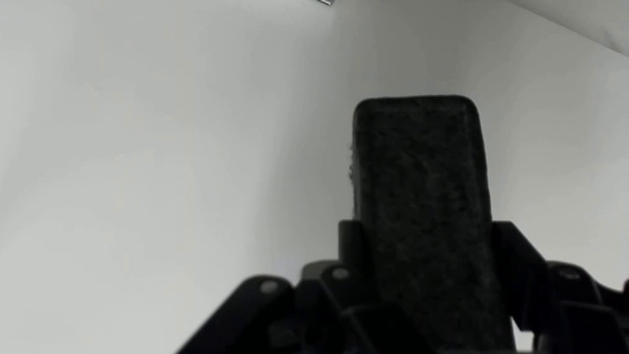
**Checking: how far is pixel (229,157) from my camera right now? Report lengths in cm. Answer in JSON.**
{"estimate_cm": 32.1}

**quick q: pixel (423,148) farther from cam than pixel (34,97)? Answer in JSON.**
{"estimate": false}

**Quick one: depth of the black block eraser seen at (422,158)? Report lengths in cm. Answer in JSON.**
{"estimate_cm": 16.4}

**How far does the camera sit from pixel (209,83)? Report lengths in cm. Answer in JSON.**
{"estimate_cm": 33.6}

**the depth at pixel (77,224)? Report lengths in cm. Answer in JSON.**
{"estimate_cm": 29.8}

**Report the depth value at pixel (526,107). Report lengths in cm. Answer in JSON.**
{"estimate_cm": 36.8}

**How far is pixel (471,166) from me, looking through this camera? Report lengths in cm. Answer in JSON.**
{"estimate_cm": 16.2}

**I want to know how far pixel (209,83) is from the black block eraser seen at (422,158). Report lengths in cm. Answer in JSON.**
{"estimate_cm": 21.4}

